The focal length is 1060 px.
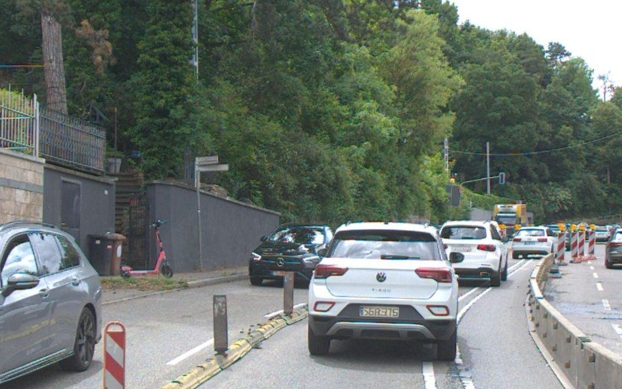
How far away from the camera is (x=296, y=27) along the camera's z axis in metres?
39.8

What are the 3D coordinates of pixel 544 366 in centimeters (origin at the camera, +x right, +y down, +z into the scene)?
(267, 187, 1209)

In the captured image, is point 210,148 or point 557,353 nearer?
point 557,353

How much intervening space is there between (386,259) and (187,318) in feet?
19.4

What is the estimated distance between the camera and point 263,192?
36.2 m

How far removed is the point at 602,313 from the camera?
63.9 ft

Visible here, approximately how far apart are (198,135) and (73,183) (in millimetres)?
5274

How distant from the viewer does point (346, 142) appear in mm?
50516

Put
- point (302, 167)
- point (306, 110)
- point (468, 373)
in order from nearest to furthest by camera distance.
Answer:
point (468, 373) < point (302, 167) < point (306, 110)

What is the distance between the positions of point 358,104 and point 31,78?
799 inches

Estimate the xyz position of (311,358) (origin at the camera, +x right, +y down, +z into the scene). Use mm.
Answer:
(14, 1800, 12202)

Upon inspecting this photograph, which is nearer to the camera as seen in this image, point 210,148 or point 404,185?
point 210,148

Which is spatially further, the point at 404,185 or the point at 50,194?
the point at 404,185

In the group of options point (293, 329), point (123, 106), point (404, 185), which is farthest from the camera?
point (404, 185)

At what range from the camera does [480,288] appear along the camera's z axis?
1059 inches

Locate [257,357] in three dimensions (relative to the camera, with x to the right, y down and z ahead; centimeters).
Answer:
(-62, 179, 1225)

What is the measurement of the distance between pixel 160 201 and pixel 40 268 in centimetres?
1633

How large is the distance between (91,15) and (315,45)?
11.4 m

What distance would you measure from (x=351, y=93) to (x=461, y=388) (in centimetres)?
4521

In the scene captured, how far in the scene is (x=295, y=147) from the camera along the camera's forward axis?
129 ft

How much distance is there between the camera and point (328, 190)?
1634 inches

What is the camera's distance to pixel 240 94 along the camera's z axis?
3446 centimetres

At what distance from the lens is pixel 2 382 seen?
8604 mm
